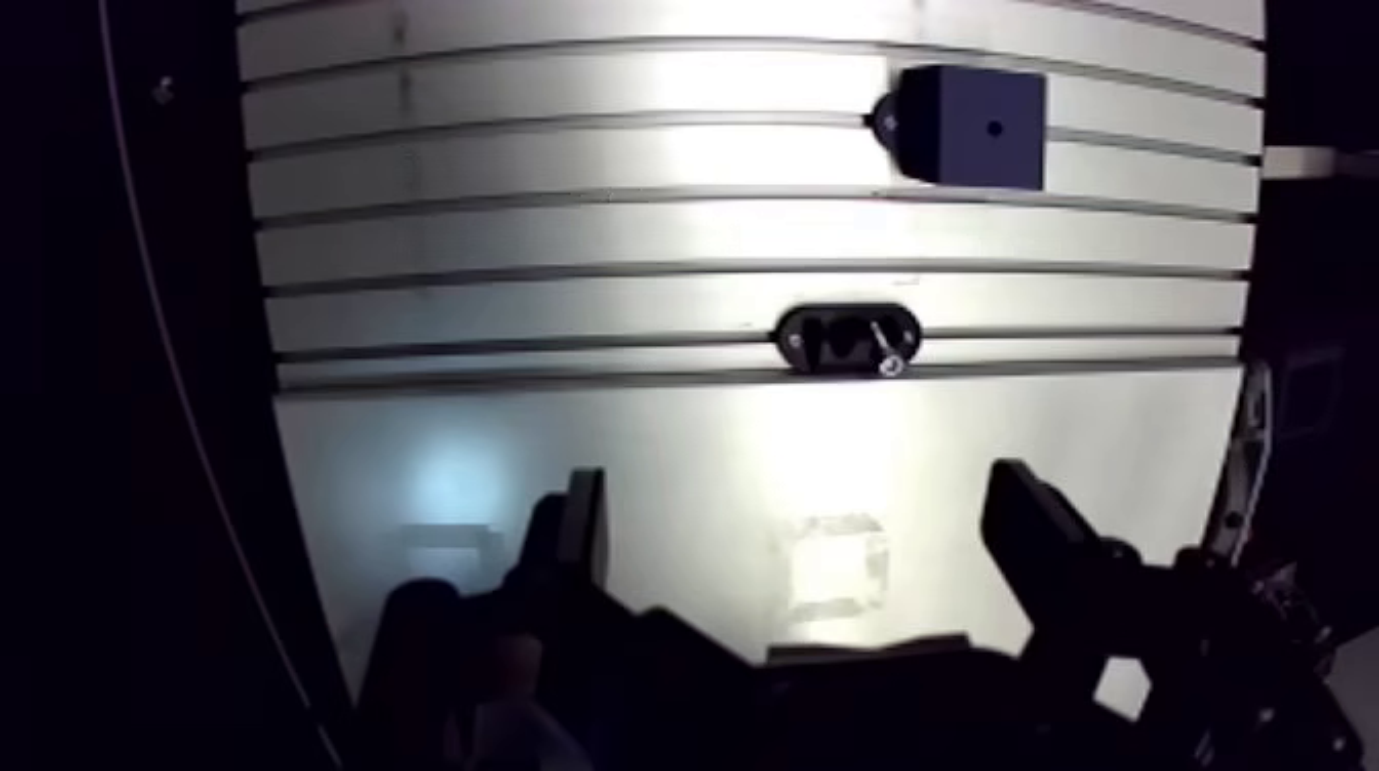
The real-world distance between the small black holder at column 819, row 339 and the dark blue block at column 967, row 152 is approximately 163 mm.
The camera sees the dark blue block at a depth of 430 mm.
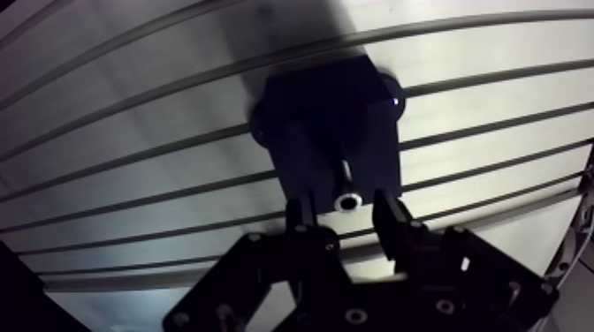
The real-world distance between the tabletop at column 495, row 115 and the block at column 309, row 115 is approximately 185 mm.
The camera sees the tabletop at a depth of 251 mm.
